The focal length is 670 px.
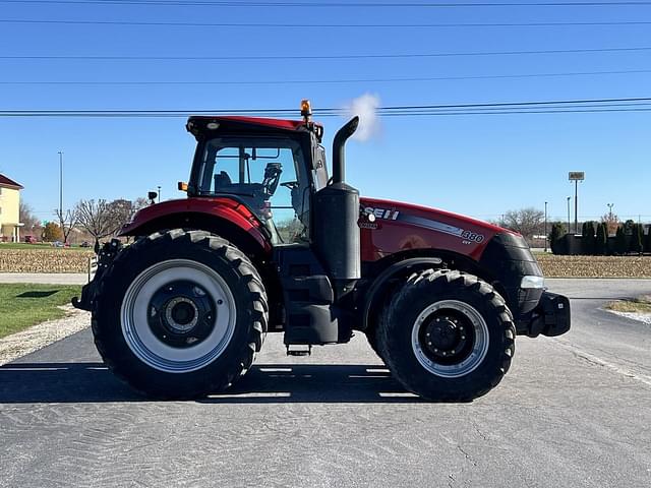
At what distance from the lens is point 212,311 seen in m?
6.17

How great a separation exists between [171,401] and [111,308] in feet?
3.29

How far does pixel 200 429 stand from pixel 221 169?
2769 millimetres

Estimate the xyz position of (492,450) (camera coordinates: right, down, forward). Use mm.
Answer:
(1161, 1436, 4648)

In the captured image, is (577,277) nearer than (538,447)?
No

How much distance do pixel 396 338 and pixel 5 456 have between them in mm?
3246

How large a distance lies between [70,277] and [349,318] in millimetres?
26946

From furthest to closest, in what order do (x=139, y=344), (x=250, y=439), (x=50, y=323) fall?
(x=50, y=323) > (x=139, y=344) > (x=250, y=439)

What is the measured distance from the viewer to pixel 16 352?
900 centimetres

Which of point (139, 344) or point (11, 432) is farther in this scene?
point (139, 344)

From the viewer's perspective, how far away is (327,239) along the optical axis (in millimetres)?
6340

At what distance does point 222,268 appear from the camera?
6.04m

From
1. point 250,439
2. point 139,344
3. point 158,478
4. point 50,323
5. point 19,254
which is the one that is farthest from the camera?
point 19,254

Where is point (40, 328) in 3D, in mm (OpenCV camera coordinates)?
(-5093, 1516, 11961)

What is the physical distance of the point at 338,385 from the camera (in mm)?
6840

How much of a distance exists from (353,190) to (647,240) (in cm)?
6427

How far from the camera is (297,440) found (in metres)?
4.84

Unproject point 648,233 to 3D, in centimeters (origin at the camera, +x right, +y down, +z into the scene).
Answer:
(3083, -102, 6397)

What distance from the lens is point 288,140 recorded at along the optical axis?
6.77 meters

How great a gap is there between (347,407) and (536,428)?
1.59m

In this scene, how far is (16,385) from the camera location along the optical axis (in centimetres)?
667

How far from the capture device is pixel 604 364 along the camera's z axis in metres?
8.38

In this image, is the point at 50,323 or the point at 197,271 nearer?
the point at 197,271
